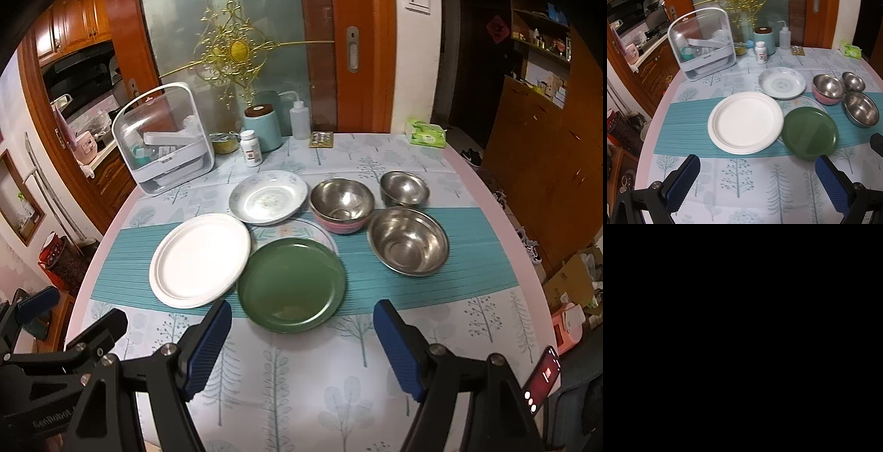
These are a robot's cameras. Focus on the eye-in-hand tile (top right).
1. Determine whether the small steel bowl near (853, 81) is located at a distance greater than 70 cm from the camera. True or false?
false
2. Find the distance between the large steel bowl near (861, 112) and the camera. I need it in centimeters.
The depth is 36.4 cm.
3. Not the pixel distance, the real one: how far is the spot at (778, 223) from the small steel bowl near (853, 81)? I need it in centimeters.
~55.9 cm
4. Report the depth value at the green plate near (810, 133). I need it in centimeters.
Roughly 35.9 cm from the viewpoint.
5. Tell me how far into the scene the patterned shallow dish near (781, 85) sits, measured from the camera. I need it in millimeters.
The patterned shallow dish near (781, 85) sits about 492 mm away.
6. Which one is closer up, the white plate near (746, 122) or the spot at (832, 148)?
The spot at (832, 148) is closest.
